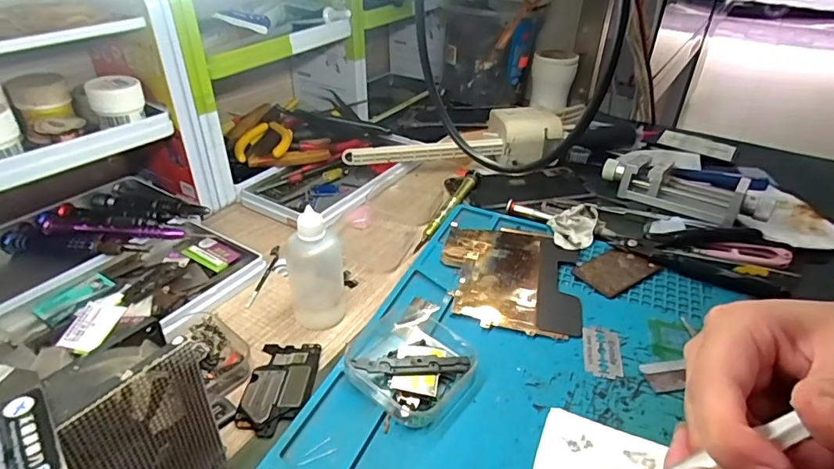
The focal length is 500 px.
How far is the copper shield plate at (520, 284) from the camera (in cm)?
36.9
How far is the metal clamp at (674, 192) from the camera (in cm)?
44.9
